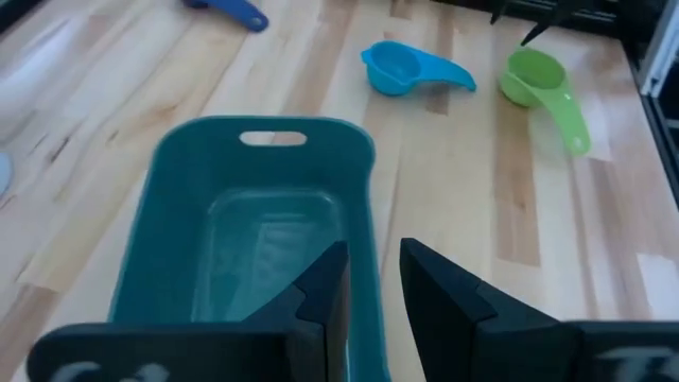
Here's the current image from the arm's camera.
Sideways bump of the green cup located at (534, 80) with the gripper: leading edge is right or left, camera view?
Answer:
right
If this photo were mirrored left to right, would the green cup end up on the left half?
Answer:
yes
